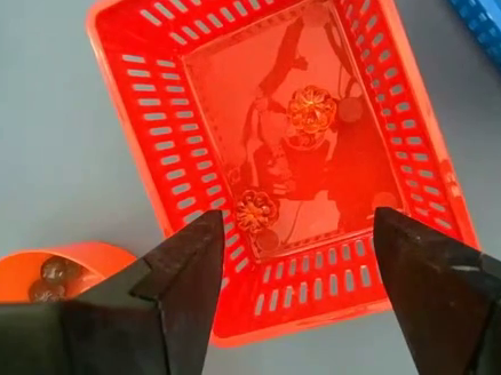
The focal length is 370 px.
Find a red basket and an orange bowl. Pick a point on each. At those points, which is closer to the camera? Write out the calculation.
Red basket: at (193, 31), depth ≈ 18.6 cm
Orange bowl: at (1, 287), depth ≈ 21.0 cm
Compare the depths: 18.6 < 21.0
Closer: red basket
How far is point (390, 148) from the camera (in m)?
0.18
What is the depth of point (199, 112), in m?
0.20
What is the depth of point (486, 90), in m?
0.17
